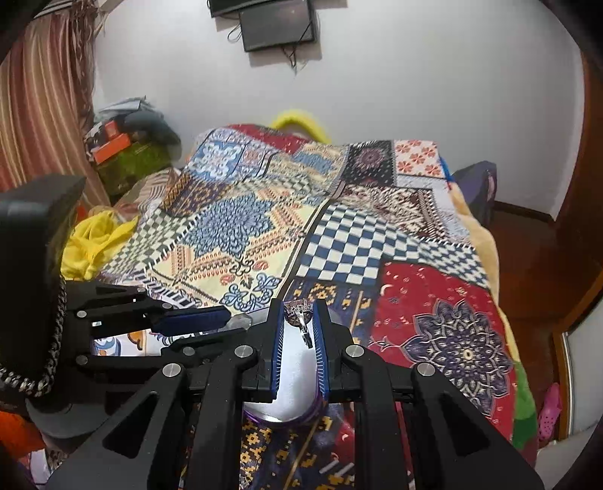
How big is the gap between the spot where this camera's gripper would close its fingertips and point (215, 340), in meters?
0.05

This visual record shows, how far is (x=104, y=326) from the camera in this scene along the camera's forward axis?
0.336 feet

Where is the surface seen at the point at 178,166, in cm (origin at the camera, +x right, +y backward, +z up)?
(-91.9, -160.6, 66.3)

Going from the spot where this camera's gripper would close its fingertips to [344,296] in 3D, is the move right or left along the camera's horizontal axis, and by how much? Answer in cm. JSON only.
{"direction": "right", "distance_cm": 4.7}

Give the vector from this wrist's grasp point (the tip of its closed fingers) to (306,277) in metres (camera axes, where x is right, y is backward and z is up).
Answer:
(0.013, -0.113, 0.008)

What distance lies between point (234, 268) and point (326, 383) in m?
0.21

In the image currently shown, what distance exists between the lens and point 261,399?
0.07 meters

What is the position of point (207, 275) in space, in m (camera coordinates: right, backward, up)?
(-0.097, -0.247, -0.029)

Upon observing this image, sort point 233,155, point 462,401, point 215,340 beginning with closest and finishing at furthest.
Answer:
point 462,401 → point 215,340 → point 233,155

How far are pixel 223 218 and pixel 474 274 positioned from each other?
1.153ft

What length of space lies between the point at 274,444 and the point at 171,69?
6.047 ft

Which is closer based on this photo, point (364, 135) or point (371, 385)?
point (371, 385)

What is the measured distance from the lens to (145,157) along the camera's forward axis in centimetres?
130.5

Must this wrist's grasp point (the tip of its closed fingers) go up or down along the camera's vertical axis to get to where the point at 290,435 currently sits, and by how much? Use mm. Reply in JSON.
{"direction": "down", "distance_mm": 92}

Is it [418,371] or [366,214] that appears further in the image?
[366,214]

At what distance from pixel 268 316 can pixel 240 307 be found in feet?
0.44

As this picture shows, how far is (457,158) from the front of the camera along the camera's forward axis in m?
1.06

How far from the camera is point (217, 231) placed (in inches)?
11.81

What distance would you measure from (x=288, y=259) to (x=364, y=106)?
118.5cm

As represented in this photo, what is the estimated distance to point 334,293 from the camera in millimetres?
219

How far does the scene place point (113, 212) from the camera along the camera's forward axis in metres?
0.63

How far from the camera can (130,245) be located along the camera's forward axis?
0.41 meters

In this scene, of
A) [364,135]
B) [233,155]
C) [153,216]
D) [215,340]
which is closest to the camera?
[215,340]

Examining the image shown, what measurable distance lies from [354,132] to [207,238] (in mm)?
1186

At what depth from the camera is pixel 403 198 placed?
17.78 inches

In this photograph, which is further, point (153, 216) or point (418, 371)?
point (153, 216)

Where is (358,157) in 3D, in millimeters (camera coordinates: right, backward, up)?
(181, -604, 259)
